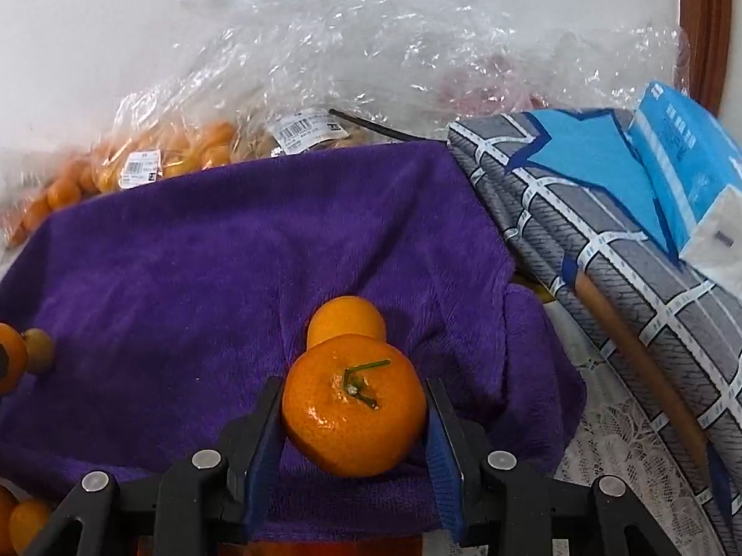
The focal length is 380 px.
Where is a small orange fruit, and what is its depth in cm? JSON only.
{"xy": [347, 320], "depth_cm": 14.0}
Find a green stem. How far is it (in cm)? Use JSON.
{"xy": [352, 389], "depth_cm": 9.7}
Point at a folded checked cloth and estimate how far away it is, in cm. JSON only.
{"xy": [675, 365], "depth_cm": 10.2}
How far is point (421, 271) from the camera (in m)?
0.19
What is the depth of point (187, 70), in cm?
30.6
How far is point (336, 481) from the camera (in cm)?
12.2
